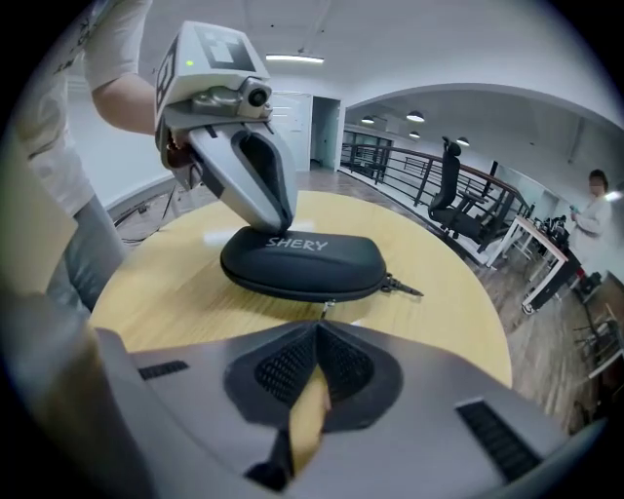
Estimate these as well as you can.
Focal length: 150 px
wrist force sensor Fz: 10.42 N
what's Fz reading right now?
Fz is reading 10.42 N.
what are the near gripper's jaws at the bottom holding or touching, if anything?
Their tips are closed at the small zip pull on the front of the black case.
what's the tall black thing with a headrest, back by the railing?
It's an office chair.
From the camera's viewpoint, is pixel (271, 274) closer in than pixel (193, 288)? Write 1 for yes and 0 for no.
1
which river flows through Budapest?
The Danube
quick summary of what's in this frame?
Two grey grippers are working at a black zip case marked SHERY on a round wooden table, with an office area and a person in the background.
